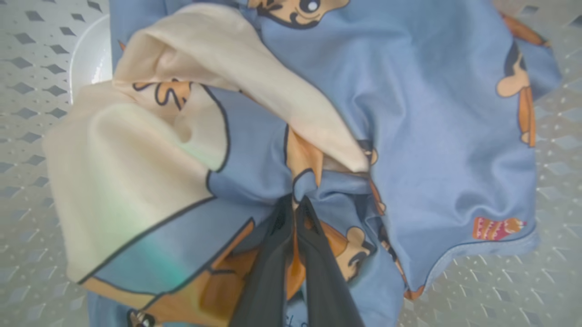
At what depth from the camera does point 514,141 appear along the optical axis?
0.082m

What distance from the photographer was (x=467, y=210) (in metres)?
0.095

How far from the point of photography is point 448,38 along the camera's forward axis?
0.078m

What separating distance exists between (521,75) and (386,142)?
5.3 cm

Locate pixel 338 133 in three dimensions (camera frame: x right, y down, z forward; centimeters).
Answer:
(1.7, -1.5, 8.2)

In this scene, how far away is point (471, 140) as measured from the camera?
0.282 feet

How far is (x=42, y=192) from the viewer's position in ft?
0.362

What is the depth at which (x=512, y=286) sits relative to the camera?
0.354ft

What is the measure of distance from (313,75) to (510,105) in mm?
74

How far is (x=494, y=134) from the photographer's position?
84 mm

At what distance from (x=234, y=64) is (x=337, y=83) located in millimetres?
36

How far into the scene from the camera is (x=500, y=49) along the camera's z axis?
0.246 feet

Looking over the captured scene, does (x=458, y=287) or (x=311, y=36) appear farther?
(x=458, y=287)

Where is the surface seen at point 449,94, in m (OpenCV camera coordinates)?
(0.060, -0.030, 0.083)

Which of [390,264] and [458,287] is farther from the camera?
[458,287]

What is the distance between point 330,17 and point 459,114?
0.200 ft

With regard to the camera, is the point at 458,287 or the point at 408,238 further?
the point at 458,287
